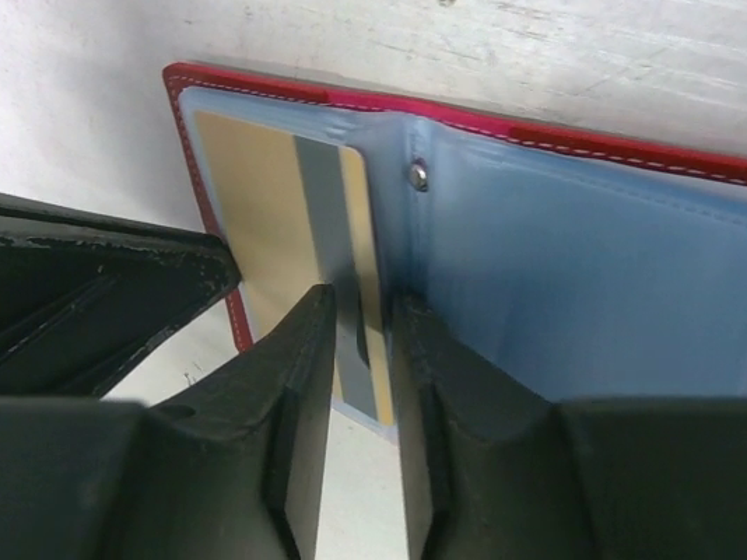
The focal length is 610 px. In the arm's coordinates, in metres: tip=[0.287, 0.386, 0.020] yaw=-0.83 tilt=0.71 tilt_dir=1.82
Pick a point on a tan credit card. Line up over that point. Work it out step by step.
Tan credit card: at (286, 181)
Going straight down, the gripper lands at: (362, 297)
Error right in the picture ≈ -0.022 m
Error up in the picture ≈ 0.027 m
Picture right, in the arm's axes = (cos(yaw), sin(yaw)) = (cos(-0.83), sin(-0.83)) = (0.675, -0.738)
Picture up, in the arm's axes = (-sin(yaw), cos(yaw)) = (0.738, 0.675)
Move = error right × picture right + error up × picture up = -0.022 × (0.675, -0.738) + 0.027 × (0.738, 0.675) = (0.005, 0.034) m
Goal = tip + move = (0.287, 0.386) + (0.005, 0.034) = (0.292, 0.420) m
Distance to move = √(0.005² + 0.034²) = 0.034 m
Lined up to begin with (within 0.02 m)? 0.034 ≥ 0.02, so no
